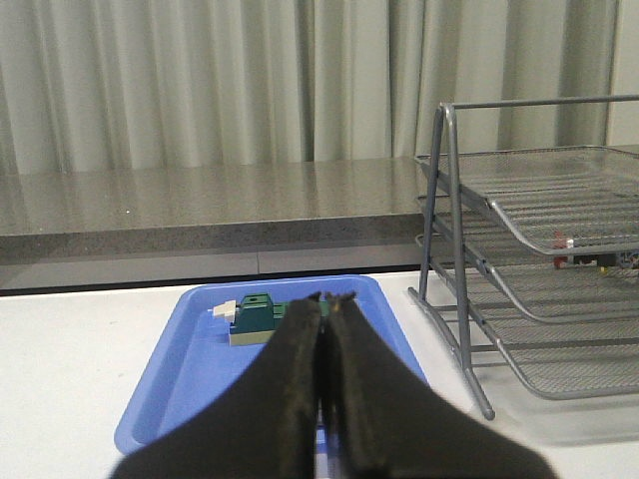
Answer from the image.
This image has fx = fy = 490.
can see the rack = true
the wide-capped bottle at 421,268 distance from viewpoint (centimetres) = not in frame
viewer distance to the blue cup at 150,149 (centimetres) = not found
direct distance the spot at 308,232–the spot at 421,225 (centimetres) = 18.1
